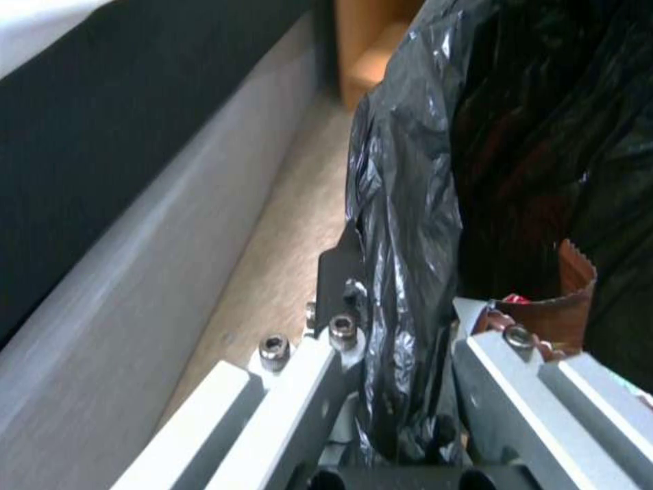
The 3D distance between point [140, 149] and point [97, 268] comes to 9.8 centimetres.
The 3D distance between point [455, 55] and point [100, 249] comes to 32.4 centimetres.
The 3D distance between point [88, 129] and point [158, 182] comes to 8.3 centimetres.
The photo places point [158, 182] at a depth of 35.5 centimetres.
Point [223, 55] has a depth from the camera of 41.4 centimetres.
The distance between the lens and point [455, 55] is 12.7 centimetres.
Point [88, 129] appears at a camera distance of 27.9 centimetres.
